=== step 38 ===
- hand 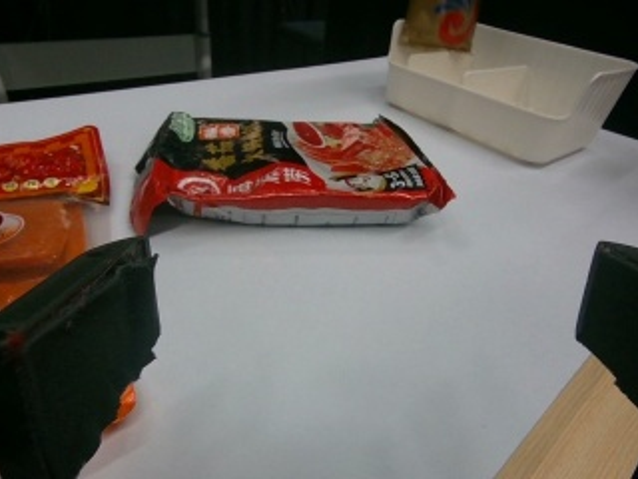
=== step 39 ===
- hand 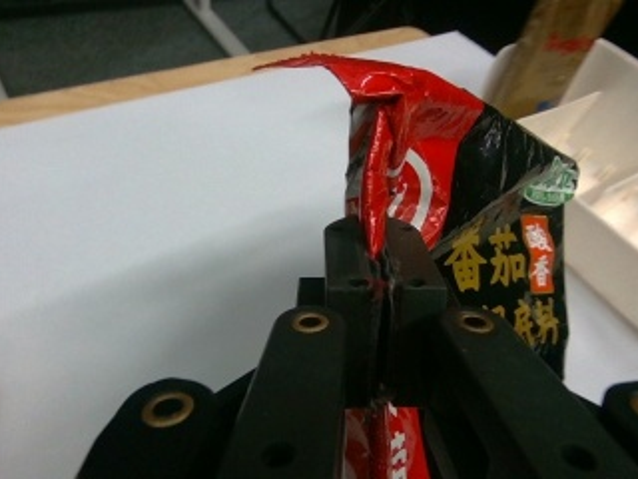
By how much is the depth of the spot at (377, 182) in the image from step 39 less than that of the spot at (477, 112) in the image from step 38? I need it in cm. 33.6
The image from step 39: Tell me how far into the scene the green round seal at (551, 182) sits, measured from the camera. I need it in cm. 16.2
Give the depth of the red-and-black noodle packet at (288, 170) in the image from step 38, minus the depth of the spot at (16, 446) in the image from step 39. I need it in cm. 11.4
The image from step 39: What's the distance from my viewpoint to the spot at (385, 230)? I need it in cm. 10.2
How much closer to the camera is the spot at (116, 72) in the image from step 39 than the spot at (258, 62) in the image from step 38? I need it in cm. 113.8
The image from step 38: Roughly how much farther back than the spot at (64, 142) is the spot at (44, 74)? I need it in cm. 122.2
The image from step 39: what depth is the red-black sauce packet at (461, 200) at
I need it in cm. 14.0
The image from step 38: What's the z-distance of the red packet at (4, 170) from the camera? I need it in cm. 29.6
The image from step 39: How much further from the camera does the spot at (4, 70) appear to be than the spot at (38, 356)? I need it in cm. 107.6
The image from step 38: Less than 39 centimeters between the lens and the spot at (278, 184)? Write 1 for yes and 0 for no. 1
